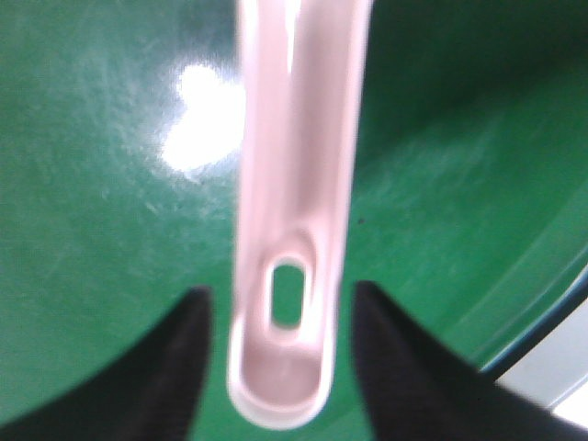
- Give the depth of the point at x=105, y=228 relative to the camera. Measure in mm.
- around 228 mm
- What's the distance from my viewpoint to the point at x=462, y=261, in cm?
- around 21.5 cm
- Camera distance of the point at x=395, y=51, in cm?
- around 17.4 cm
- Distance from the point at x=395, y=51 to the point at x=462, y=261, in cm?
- around 10.4 cm
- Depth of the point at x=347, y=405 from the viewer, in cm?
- around 28.5 cm
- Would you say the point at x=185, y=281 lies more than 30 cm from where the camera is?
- no
